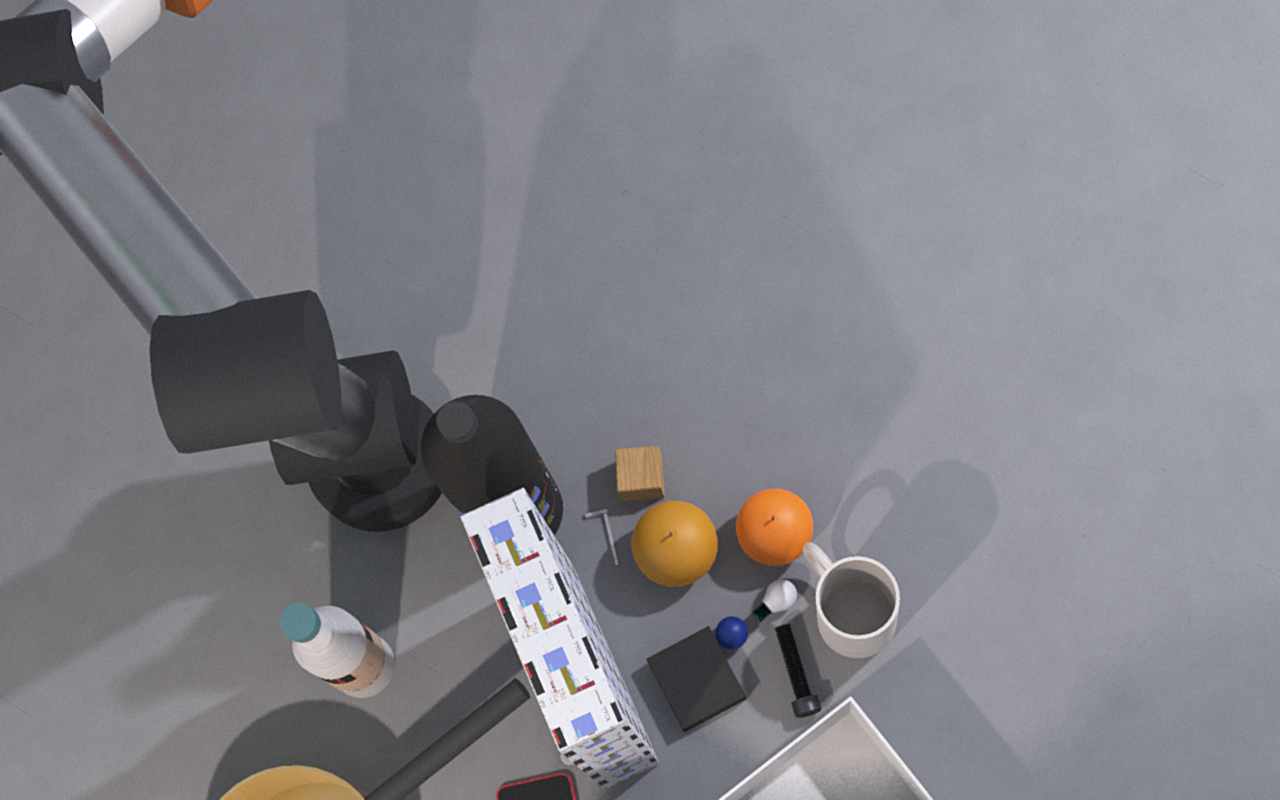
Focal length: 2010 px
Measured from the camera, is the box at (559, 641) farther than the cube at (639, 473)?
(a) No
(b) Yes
a
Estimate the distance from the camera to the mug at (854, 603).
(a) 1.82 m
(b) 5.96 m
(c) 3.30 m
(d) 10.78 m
a
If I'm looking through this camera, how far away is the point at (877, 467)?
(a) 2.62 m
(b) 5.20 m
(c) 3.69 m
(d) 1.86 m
d
